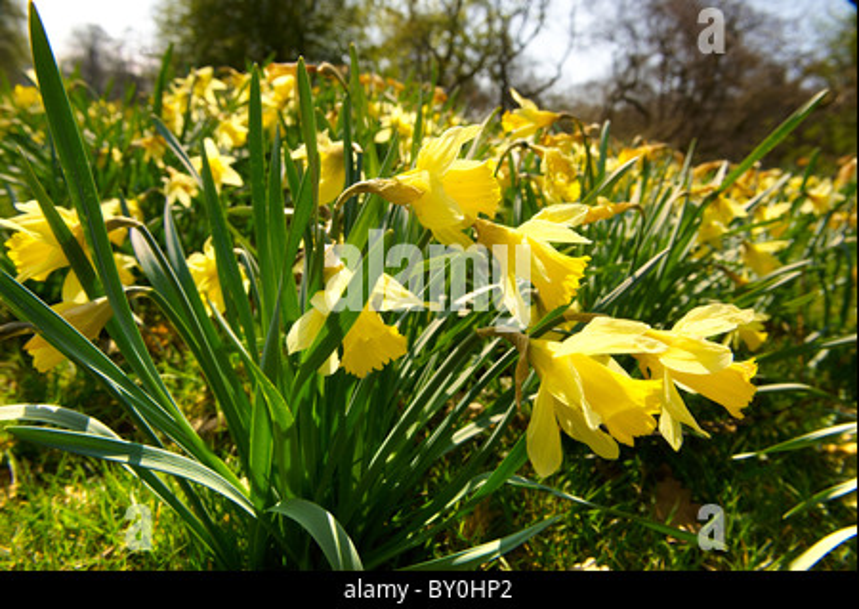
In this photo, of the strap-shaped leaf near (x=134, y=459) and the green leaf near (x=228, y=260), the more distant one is the green leaf.
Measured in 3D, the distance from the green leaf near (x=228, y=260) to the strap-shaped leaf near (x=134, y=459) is 0.131 metres.
